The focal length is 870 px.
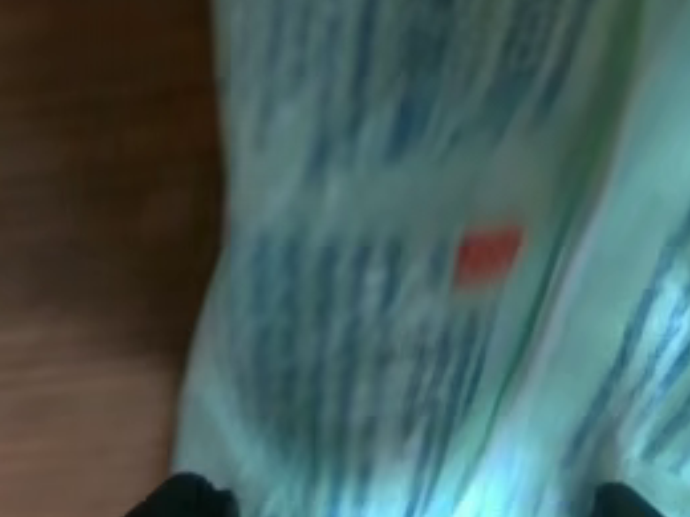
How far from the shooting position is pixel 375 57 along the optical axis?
8.3 centimetres

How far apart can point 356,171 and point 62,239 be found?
0.04 m

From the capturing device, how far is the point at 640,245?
3.48 inches

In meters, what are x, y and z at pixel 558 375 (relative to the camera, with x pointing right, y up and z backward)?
(0.024, -0.013, -0.096)

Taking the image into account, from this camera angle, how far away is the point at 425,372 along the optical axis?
0.10 metres

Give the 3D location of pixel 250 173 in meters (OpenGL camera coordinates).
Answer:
(-0.010, 0.009, -0.091)

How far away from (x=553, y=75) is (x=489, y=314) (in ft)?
0.09

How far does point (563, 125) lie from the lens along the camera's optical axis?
8.4 centimetres

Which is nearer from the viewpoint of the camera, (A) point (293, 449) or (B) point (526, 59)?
(B) point (526, 59)

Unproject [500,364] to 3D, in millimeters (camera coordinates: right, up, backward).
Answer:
(17, -12, -96)

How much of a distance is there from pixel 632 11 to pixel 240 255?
48mm

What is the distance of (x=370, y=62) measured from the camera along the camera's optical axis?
0.08 metres

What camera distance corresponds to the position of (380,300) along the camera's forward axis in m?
0.09

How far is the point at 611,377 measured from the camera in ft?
0.31

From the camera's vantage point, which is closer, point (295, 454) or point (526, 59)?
point (526, 59)

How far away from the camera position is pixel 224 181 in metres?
0.10

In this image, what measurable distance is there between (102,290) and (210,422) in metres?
0.02

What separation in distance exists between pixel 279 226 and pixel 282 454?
0.03 meters

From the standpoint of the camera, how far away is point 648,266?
89 millimetres

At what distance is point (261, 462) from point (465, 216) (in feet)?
0.13
